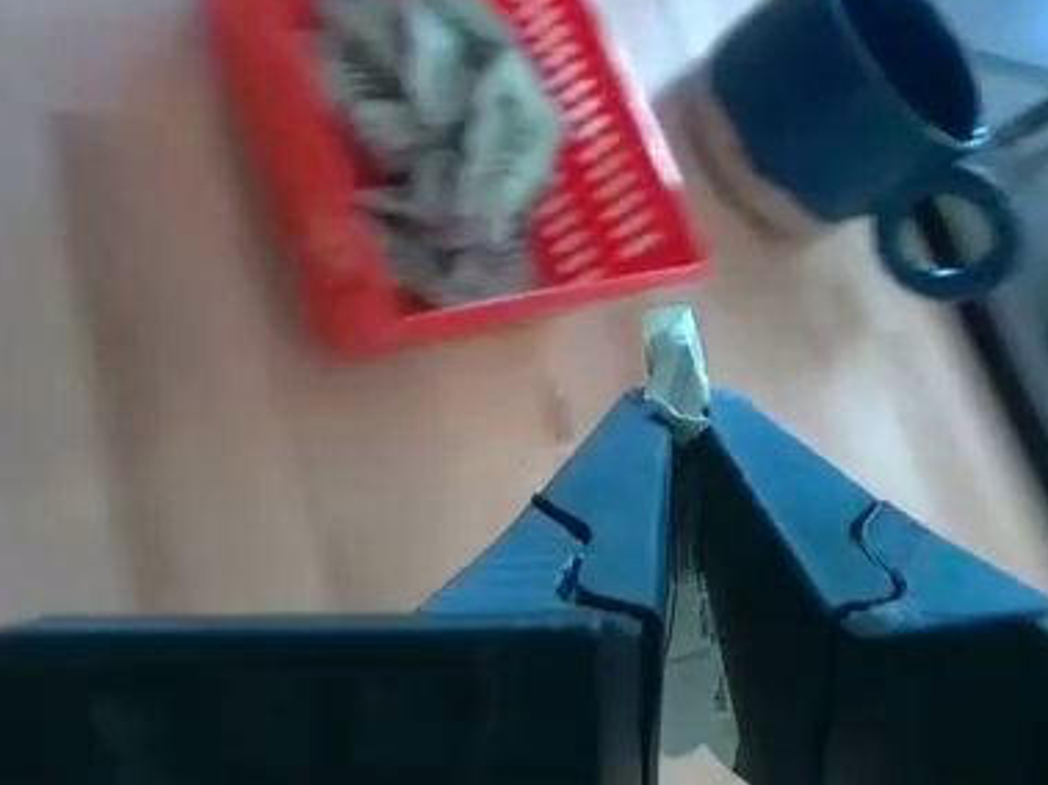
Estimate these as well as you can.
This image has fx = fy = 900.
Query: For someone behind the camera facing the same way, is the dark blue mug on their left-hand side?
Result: no
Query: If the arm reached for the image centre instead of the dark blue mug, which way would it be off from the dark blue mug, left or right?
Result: left
